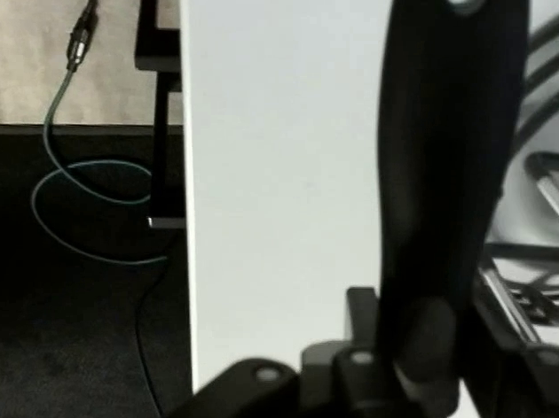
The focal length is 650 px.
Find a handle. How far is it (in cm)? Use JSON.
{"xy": [456, 42], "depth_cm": 13.0}
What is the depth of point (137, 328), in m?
1.520
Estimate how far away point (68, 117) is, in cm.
116.0
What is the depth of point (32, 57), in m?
1.078
